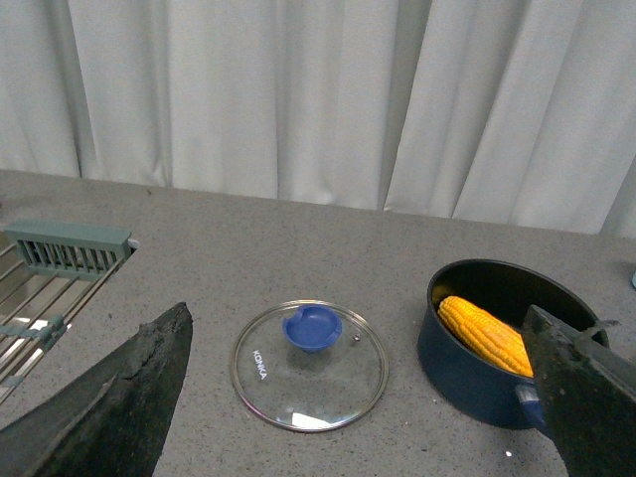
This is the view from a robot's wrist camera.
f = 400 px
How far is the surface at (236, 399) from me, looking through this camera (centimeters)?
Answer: Roughly 38.7 centimeters from the viewpoint.
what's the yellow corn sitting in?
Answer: The dark blue pot
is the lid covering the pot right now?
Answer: No, the lid is lying on the table to the left of the pot.
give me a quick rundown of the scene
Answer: A grey-brown tabletop with a light curtain behind it. A dark blue pot with an ear of corn inside is on the right, a clear lid with a blue knob is in the middle, and part of a rack shows at the left edge. Two dark gripper fingers reach in from the lower left and right.
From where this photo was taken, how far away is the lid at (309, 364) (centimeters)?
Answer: 42.6 centimeters or so.
